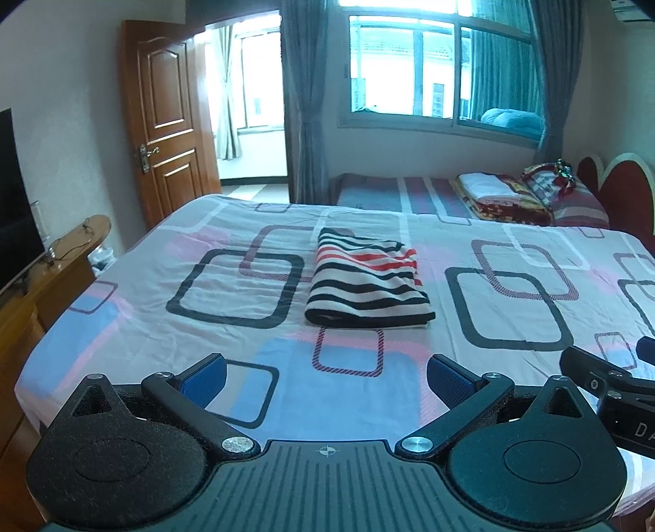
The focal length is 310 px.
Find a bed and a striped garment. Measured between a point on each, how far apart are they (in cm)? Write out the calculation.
Bed: at (511, 323), depth ≈ 50.7 cm
Striped garment: at (366, 280), depth ≈ 55.2 cm
Gap across the image ≈ 29.1 cm
Depth gap = 55.2 − 50.7 = 4.5 cm
Total distance = √(gap across the image² + depth gap²) = √(29.1² + 4.5²) = 29.4 cm
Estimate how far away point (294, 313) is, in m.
0.546
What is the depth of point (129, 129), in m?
1.467
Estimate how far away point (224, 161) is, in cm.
363.3
